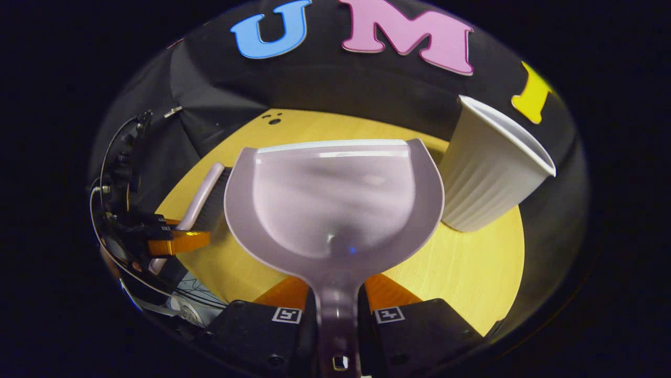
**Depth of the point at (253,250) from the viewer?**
10.2 cm.

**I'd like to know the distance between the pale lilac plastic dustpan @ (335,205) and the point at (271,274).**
17.5 cm.

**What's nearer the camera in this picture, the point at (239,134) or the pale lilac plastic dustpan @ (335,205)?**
The pale lilac plastic dustpan @ (335,205).

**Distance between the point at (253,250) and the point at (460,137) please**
29.8 cm.

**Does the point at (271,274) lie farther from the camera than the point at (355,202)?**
Yes.

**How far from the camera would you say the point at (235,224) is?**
10.9 cm.

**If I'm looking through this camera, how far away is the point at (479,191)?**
17.2 cm.

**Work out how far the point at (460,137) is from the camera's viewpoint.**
19.0 cm.

